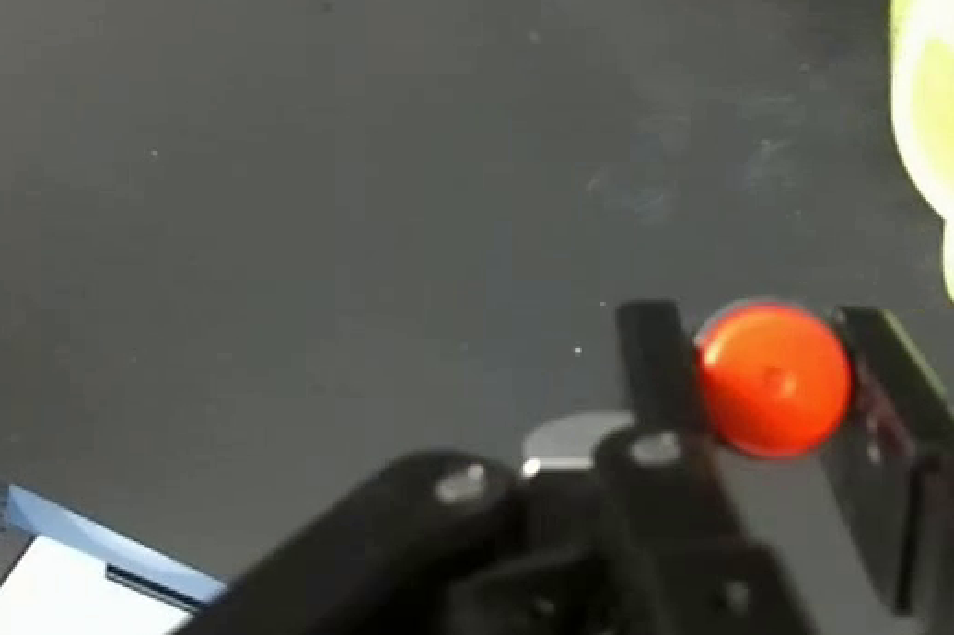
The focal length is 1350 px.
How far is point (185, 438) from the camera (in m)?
0.550
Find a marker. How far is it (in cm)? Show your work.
Position in the image: (774, 385)
Opposite edges: (774, 302), (774, 459)
Apparent size = 459 - 302 = 157 px
True size ~ 1.8 cm
Depth = focal length * true size / apparent size = 1350 * 1.8 / 157 = 15.5 cm
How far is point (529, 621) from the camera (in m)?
0.120
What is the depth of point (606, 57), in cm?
41.6
